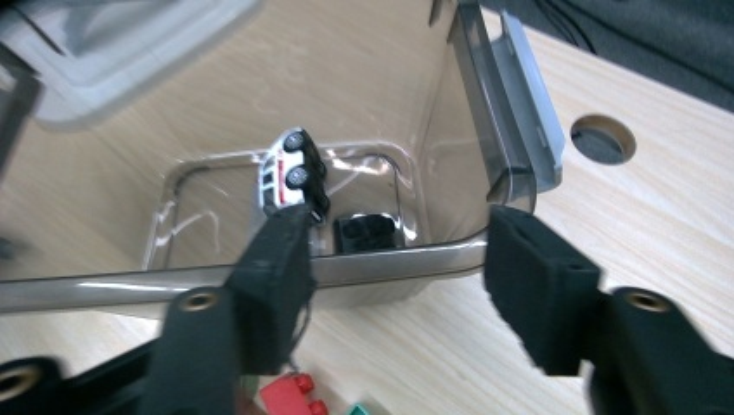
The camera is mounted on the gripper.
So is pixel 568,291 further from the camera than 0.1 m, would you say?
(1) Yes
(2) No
2
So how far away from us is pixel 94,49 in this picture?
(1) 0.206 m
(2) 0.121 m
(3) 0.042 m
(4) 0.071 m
1
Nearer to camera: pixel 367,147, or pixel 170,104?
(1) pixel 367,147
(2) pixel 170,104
2
